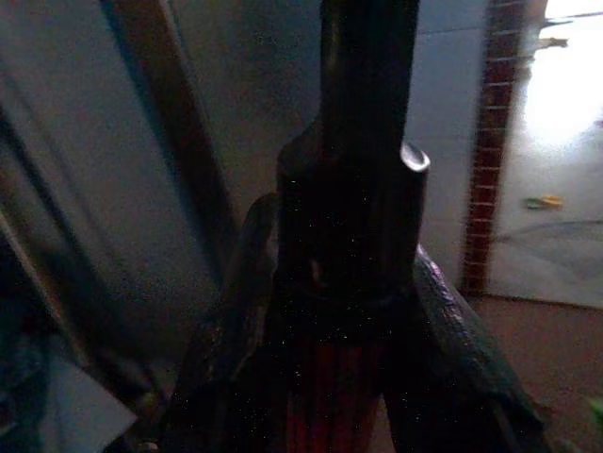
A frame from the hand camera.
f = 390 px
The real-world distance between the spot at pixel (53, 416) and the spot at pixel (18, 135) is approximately 0.340 metres.
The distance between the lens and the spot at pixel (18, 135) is 0.416 metres.
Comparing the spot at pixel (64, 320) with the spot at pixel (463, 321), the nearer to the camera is the spot at pixel (463, 321).
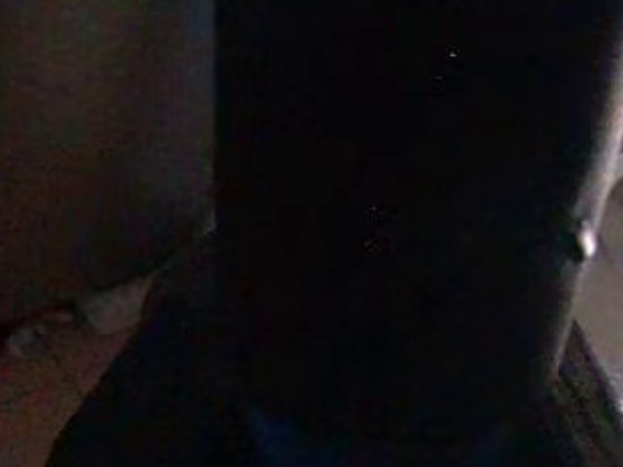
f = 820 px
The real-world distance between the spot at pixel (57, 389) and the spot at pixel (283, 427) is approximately 1.048 metres.
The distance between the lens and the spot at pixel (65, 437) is 0.073 metres.
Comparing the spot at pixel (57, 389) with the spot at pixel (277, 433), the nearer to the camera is the spot at pixel (277, 433).
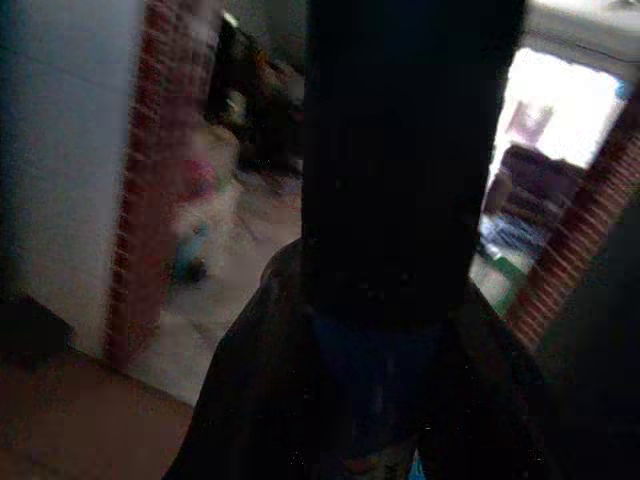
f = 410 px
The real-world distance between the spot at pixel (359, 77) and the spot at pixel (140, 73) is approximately 0.902 metres.
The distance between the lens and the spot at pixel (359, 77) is 0.065 metres.
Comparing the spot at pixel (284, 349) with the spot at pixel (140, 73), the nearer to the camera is the spot at pixel (284, 349).
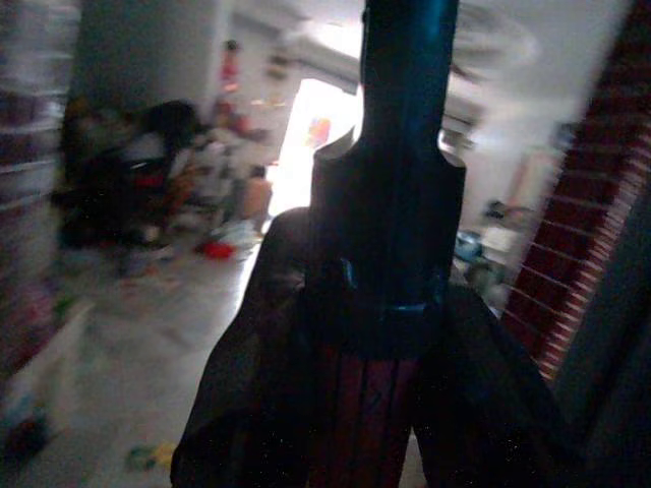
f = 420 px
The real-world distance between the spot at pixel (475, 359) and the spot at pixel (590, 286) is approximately 0.796 metres.
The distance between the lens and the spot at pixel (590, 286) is 0.728 metres.
